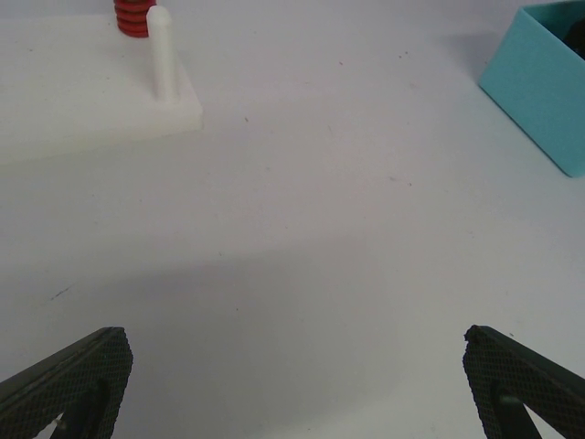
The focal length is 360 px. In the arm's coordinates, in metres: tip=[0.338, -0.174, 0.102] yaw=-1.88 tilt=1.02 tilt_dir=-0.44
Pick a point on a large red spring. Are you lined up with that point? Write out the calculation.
Large red spring: pixel (139, 27)
Going straight down, the gripper lands at: (254, 395)
Offset right in the picture ≈ -0.099 m
Offset up in the picture ≈ 0.235 m
Picture right, in the arm's axes = (cos(yaw), sin(yaw)) = (cos(-1.88), sin(-1.88)) = (-0.304, -0.953)
Picture up, in the arm's axes = (-sin(yaw), cos(yaw)) = (0.953, -0.304)
Move = offset right × picture right + offset up × picture up = -0.099 × (-0.304, -0.953) + 0.235 × (0.953, -0.304) = (0.254, 0.023) m
Target = tip + move = (0.338, -0.174) + (0.254, 0.023) = (0.592, -0.151) m
Distance to move = √(0.254² + 0.023²) = 0.255 m
Lined up (within 0.02 m)? 0.255 ≥ 0.02, so no
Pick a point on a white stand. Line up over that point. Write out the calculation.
White stand: pixel (84, 87)
Going straight down, the gripper lands at: (254, 395)
Offset right in the picture ≈ -0.123 m
Offset up in the picture ≈ 0.179 m
Picture right, in the arm's axes = (cos(yaw), sin(yaw)) = (cos(-1.88), sin(-1.88)) = (-0.304, -0.953)
Picture up, in the arm's axes = (-sin(yaw), cos(yaw)) = (0.953, -0.304)
Move = offset right × picture right + offset up × picture up = -0.123 × (-0.304, -0.953) + 0.179 × (0.953, -0.304) = (0.208, 0.063) m
Target = tip + move = (0.338, -0.174) + (0.208, 0.063) = (0.546, -0.111) m
Distance to move = √(0.208² + 0.063²) = 0.217 m
Already lined up (within 0.02 m)? 0.217 ≥ 0.02, so no
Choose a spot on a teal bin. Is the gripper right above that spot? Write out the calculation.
Teal bin: pixel (533, 78)
Going straight down, the gripper lands at: (254, 395)
Offset right in the picture ≈ 0.217 m
Offset up in the picture ≈ 0.240 m
Picture right, in the arm's axes = (cos(yaw), sin(yaw)) = (cos(-1.88), sin(-1.88)) = (-0.304, -0.953)
Picture up, in the arm's axes = (-sin(yaw), cos(yaw)) = (0.953, -0.304)
Move = offset right × picture right + offset up × picture up = 0.217 × (-0.304, -0.953) + 0.240 × (0.953, -0.304) = (0.163, -0.280) m
Target = tip + move = (0.338, -0.174) + (0.163, -0.280) = (0.501, -0.454) m
Distance to move = √(0.163² + (-0.280)²) = 0.324 m
Lined up (within 0.02 m)? 0.324 ≥ 0.02, so no
